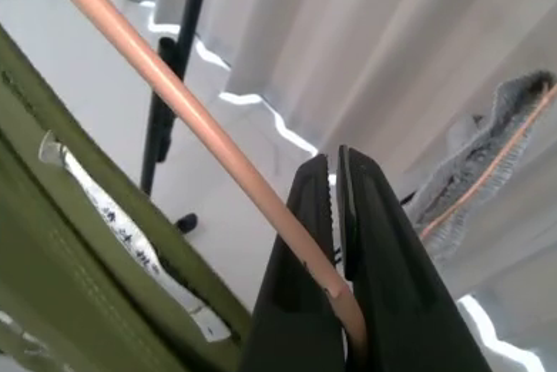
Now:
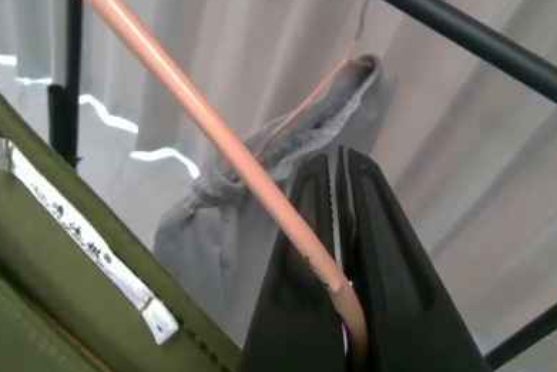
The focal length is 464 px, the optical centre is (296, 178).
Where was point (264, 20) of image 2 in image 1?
out of view
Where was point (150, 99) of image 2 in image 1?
[248, 42]
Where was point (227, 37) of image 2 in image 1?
out of view
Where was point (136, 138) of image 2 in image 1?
[227, 80]
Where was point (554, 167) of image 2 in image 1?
out of view
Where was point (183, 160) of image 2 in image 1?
[270, 110]
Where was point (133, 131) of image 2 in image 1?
[227, 70]
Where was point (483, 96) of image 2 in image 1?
out of view
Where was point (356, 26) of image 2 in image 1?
[500, 0]
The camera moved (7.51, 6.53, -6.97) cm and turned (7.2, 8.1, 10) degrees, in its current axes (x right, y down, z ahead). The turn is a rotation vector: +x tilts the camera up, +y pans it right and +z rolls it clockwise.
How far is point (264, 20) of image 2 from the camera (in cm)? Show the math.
Same point in image 1: out of view, so can't triangulate
Estimated depth ≈ 123.3 cm
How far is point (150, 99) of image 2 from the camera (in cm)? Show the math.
Same point in image 1: (248, 42)
Lens distortion: small
Corrected for the turn = (248, 42) rotated by (-7.2, -8.1, -10) degrees = (165, 116)
Parallax in y = 116 - 99 = 17 px
Pixels from centre = 116 - 178 = -62 px
Depth = (focal length × move down - pixels from centre × move ahead) / parallax = (464 × 6.53 - (-62) × (-6.97)) / 17 = (3029.92 - 432.14) / 17 = 2597.78 / 17 = 152.8 cm
